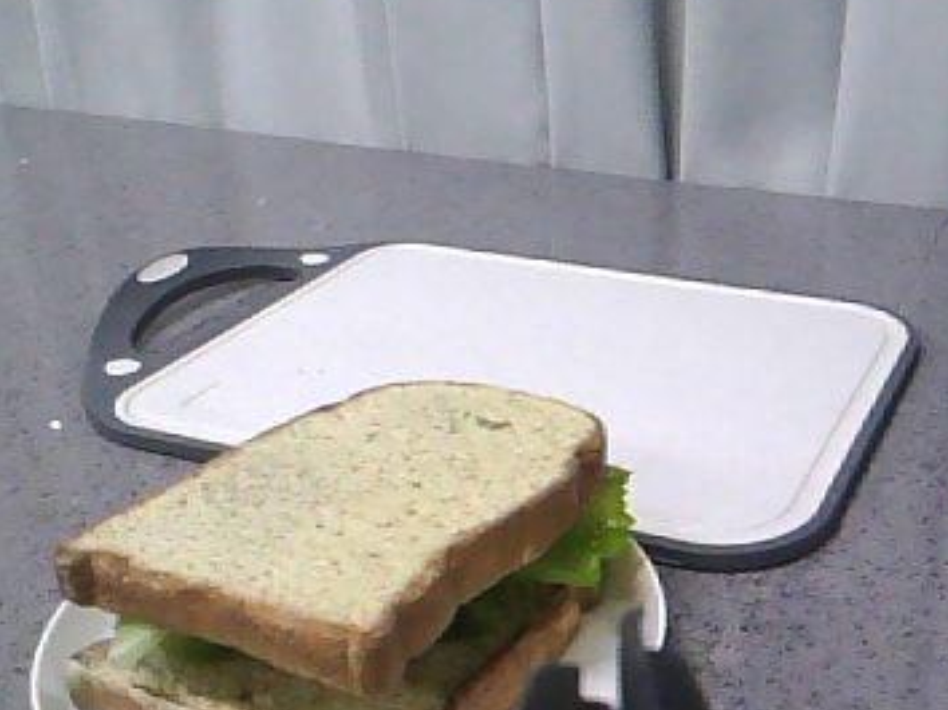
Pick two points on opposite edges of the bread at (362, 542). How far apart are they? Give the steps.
True size ≈ 13.5 cm
Edges: (186, 631), (600, 424)
Apparent size = √((600 − 186)² + (631 − 424)²) = 463 px
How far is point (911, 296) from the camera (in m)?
0.677
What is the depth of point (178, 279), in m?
0.658
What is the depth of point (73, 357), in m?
0.617
